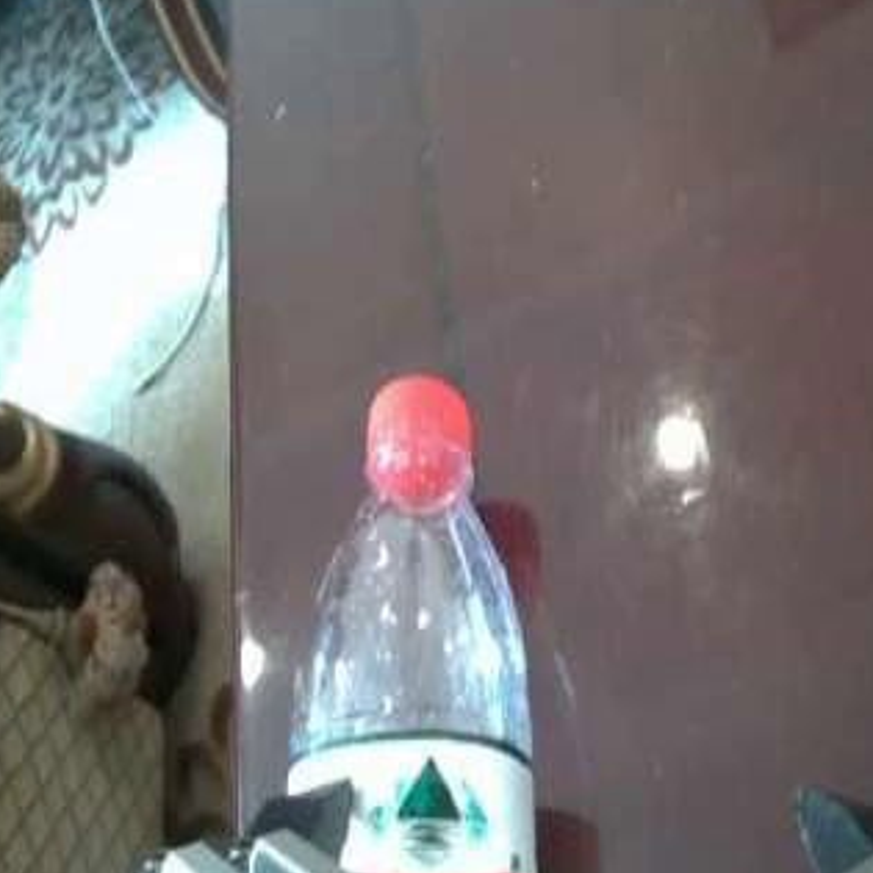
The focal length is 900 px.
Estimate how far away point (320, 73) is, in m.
0.416
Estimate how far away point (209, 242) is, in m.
1.273
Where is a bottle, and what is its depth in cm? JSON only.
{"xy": [439, 766], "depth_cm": 20.7}
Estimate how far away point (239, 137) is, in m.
0.425
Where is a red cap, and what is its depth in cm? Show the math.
Pixel: (419, 428)
Opposite edges: (367, 444), (469, 444)
Apparent span = 469 - 367 = 102 px
Actual span ≈ 3.0 cm
Depth = focal length × actual span / apparent span = 900 × 3.0 / 102 = 26.5 cm
